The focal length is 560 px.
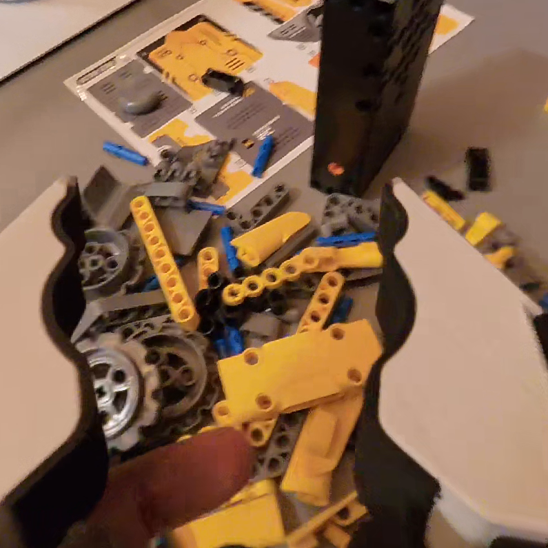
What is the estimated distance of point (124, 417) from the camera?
0.583 ft

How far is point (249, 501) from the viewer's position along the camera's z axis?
0.19 meters

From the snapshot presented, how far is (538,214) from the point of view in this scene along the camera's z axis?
0.25 metres

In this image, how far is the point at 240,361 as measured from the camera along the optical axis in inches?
7.73

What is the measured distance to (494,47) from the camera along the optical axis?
301mm

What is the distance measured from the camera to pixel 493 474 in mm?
70

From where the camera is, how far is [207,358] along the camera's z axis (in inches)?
8.09

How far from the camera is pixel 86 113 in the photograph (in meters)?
0.28

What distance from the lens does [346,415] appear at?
198 millimetres

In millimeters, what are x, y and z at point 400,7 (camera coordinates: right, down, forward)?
(38, -81, 167)
